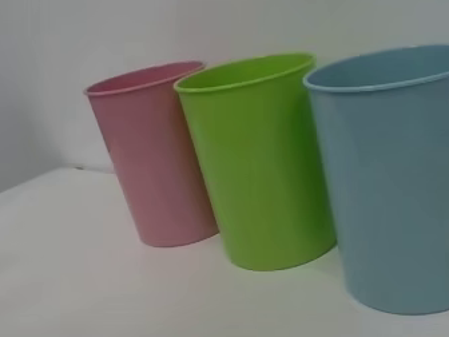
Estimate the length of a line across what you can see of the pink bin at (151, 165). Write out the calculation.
Physical size ~ 26.5 cm
Edge pixels: (142, 70), (177, 246)
Size in pixels = sqrt((177 - 142)**2 + (246 - 70)**2) = 179 px
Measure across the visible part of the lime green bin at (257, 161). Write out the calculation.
Physical size ~ 26.7 cm
Edge pixels: (244, 60), (266, 270)
Size in pixels = sqrt((266 - 244)**2 + (270 - 60)**2) = 211 px
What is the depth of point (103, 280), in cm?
67.4
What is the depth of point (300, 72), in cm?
54.4
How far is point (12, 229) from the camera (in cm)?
90.2
